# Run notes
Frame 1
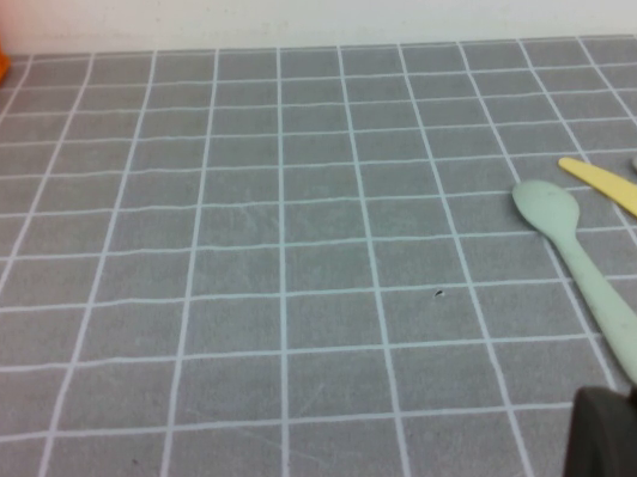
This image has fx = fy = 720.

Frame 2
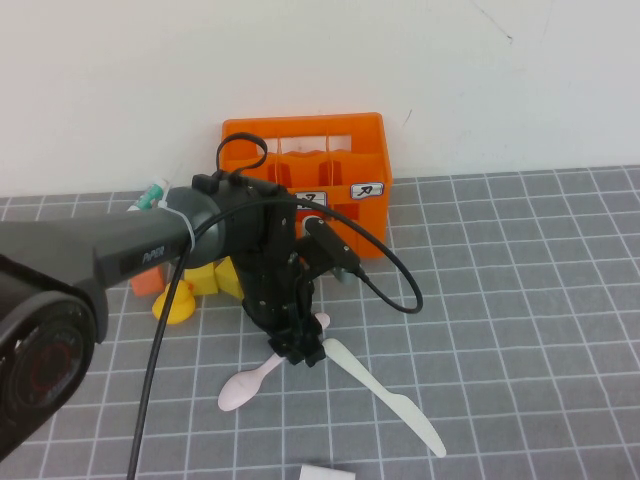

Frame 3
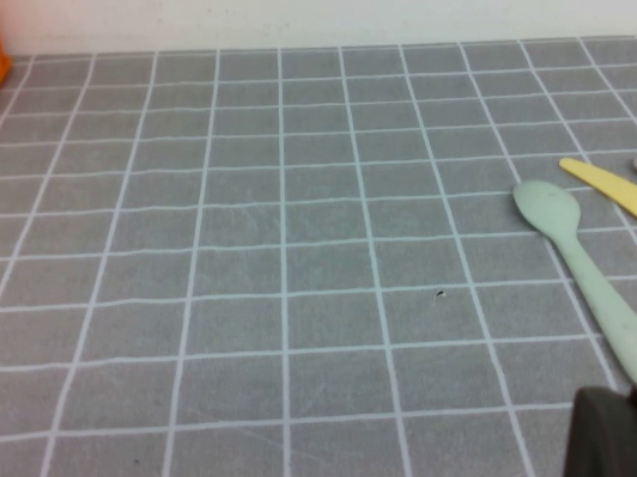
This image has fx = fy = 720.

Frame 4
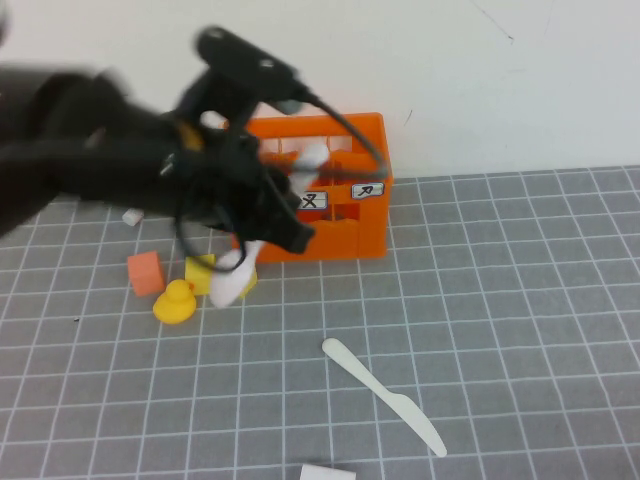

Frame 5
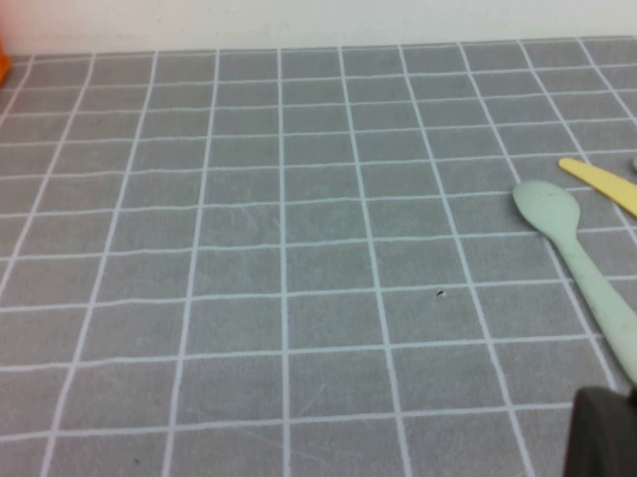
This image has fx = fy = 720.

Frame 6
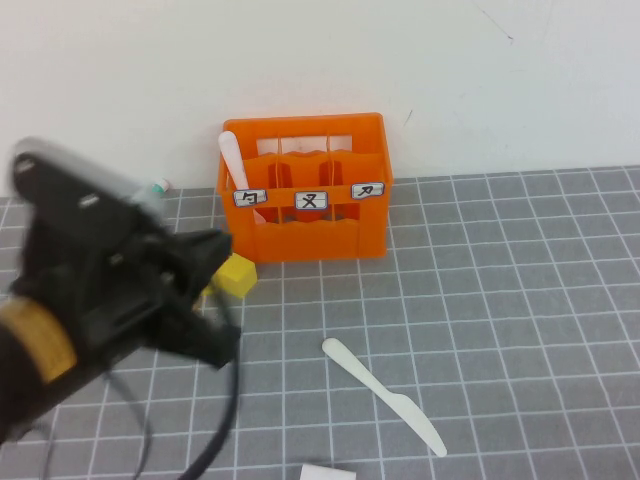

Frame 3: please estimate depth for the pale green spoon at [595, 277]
39.1 centimetres
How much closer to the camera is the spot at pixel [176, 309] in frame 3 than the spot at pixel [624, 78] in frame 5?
19.0 centimetres
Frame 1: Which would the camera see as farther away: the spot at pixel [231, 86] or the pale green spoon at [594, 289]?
the spot at pixel [231, 86]
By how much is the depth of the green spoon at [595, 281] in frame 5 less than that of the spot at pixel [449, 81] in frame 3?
16.9 centimetres
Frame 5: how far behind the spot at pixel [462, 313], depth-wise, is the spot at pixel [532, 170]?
9.6 centimetres
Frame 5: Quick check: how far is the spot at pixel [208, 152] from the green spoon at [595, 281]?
25.3 centimetres
